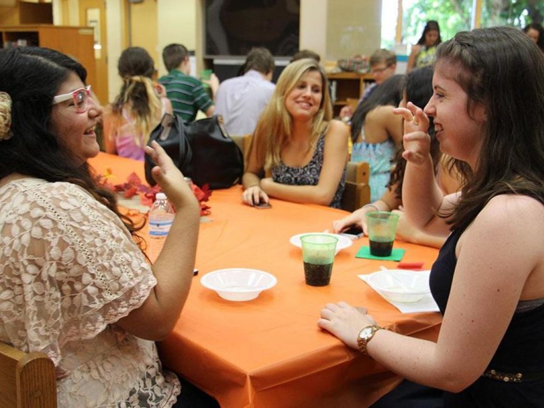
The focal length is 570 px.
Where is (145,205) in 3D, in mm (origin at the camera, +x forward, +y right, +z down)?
(2632, -581, 5)

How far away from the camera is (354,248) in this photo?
1.98 meters

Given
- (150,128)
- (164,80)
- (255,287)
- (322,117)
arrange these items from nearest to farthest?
(255,287)
(322,117)
(150,128)
(164,80)

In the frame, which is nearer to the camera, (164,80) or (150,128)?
(150,128)

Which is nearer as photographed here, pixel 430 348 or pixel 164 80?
pixel 430 348

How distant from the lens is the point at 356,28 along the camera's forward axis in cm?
842

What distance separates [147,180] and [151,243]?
82 cm

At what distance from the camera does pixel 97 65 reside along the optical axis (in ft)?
37.3

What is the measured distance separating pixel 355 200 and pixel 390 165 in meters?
0.71

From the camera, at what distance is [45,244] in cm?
109

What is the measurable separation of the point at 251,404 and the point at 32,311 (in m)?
0.47

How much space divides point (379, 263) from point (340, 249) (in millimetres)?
148

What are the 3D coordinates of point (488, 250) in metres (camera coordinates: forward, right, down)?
(1.06, 0.40, 0.09)

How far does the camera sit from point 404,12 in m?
8.76

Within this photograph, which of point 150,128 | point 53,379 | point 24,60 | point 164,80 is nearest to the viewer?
point 53,379

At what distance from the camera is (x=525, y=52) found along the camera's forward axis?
1.13m

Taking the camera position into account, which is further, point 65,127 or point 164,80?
point 164,80

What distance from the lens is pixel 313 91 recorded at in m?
2.90

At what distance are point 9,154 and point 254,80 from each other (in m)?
3.99

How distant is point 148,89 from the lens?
403 centimetres

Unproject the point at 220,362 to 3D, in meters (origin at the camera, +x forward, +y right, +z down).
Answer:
(1.21, -0.11, 0.34)

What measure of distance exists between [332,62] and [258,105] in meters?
3.61

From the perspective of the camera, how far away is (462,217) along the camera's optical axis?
1.19 m
